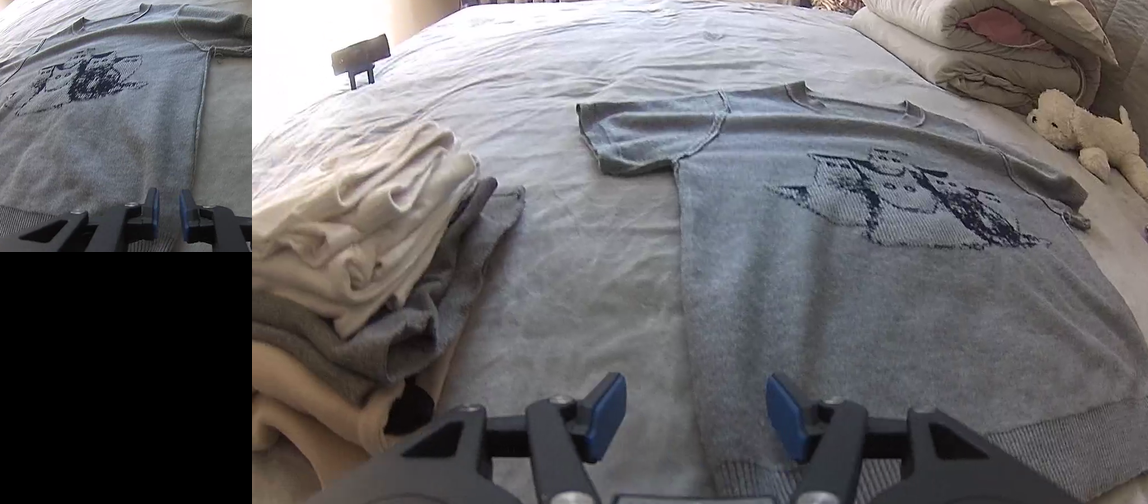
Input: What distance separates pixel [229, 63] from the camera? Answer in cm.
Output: 30.6
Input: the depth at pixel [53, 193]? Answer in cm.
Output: 25.3
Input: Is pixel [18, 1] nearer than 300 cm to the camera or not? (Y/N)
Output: Y
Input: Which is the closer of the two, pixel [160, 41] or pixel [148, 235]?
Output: pixel [148, 235]
